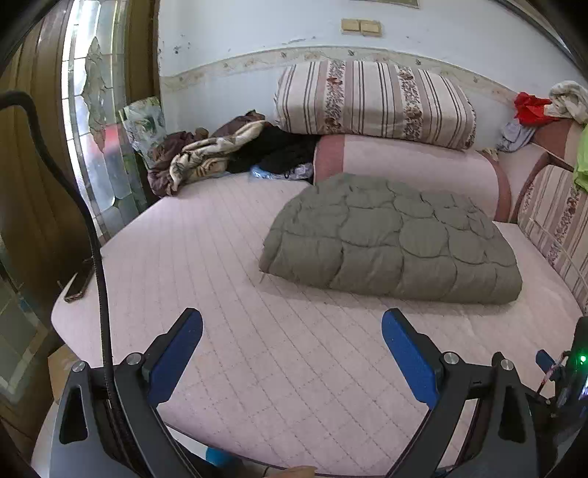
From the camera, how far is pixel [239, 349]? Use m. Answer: Approximately 0.279 metres.
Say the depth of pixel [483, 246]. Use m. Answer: Approximately 0.324 metres.
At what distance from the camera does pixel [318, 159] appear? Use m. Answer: Approximately 0.771 metres.
